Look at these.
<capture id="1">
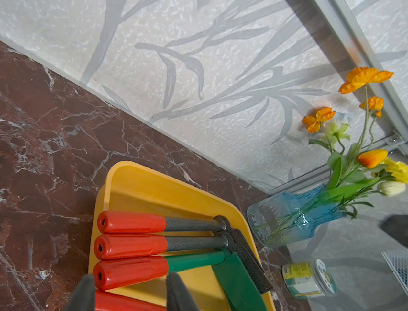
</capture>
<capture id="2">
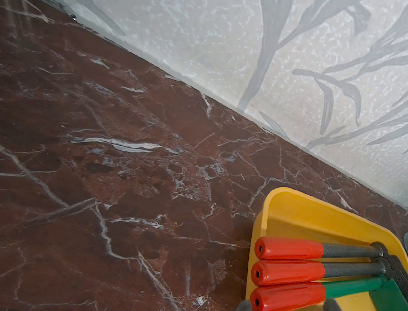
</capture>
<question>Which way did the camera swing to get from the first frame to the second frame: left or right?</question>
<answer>Left.</answer>
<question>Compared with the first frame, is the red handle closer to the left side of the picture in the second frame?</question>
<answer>No.</answer>
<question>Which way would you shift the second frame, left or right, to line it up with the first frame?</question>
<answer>Left.</answer>
